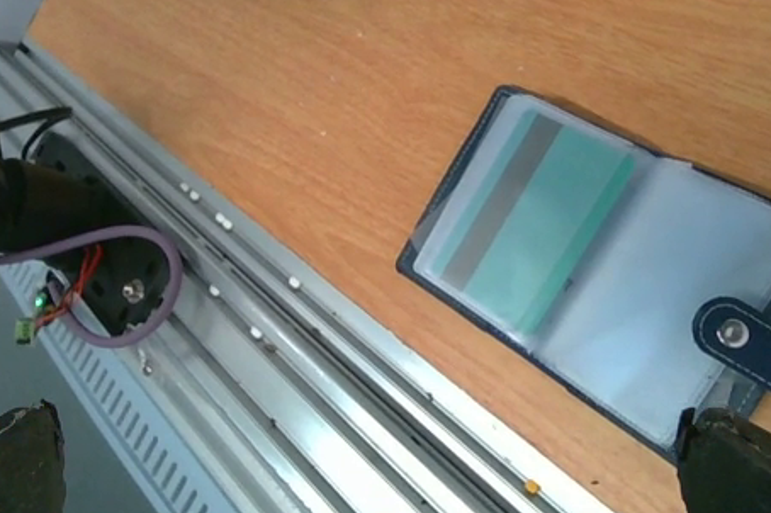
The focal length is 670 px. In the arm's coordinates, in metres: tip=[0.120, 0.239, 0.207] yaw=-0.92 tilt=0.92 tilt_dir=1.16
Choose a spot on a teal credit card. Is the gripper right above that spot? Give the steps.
Teal credit card: at (556, 182)
Going straight down, the gripper lands at: (641, 433)
Offset right in the image ≈ -0.021 m
Offset up in the image ≈ 0.101 m
Image right, in the arm's axes = (cos(yaw), sin(yaw)) = (cos(-0.92), sin(-0.92)) = (0.606, -0.796)
Image up, in the arm's axes = (-sin(yaw), cos(yaw)) = (0.796, 0.606)
Move = offset right × image right + offset up × image up = -0.021 × (0.606, -0.796) + 0.101 × (0.796, 0.606) = (0.068, 0.078) m
Goal = tip + move = (0.120, 0.239) + (0.068, 0.078) = (0.188, 0.317) m
Length of the move = √(0.068² + 0.078²) = 0.103 m
Lined up (within 0.02 m)? 0.103 ≥ 0.02, so no
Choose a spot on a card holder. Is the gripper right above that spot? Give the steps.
Card holder: at (661, 287)
Going straight down, the gripper lands at: (641, 433)
Offset right in the image ≈ 0.014 m
Offset up in the image ≈ 0.053 m
Image right, in the arm's axes = (cos(yaw), sin(yaw)) = (cos(-0.92), sin(-0.92)) = (0.606, -0.796)
Image up, in the arm's axes = (-sin(yaw), cos(yaw)) = (0.796, 0.606)
Move = offset right × image right + offset up × image up = 0.014 × (0.606, -0.796) + 0.053 × (0.796, 0.606) = (0.051, 0.021) m
Goal = tip + move = (0.120, 0.239) + (0.051, 0.021) = (0.171, 0.260) m
Length of the move = √(0.051² + 0.021²) = 0.055 m
Lined up (within 0.02 m)? 0.055 ≥ 0.02, so no
